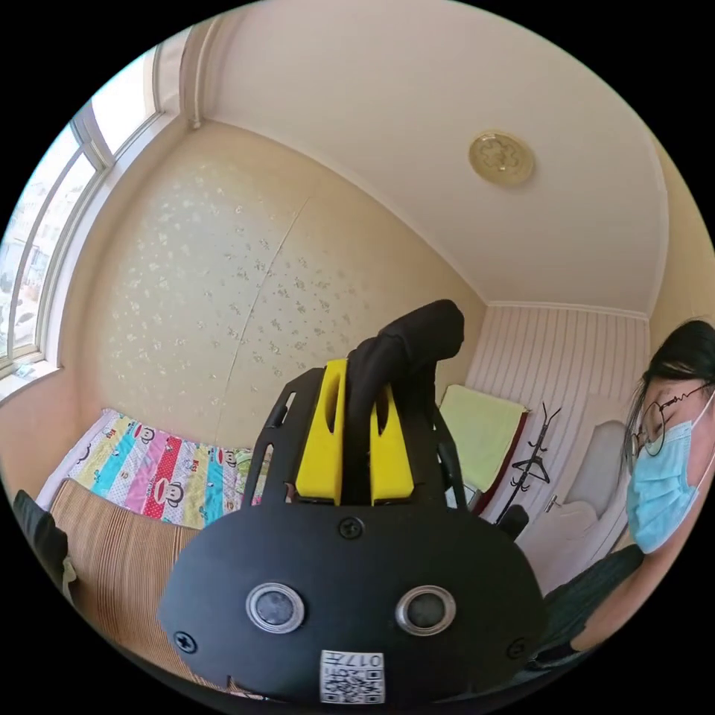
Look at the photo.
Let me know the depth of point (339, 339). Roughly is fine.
206 cm.
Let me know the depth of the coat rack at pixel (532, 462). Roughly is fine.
196 cm.
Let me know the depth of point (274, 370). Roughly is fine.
178 cm.
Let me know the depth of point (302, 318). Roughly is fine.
182 cm.
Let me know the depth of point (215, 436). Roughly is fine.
157 cm.
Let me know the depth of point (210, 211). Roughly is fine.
119 cm.
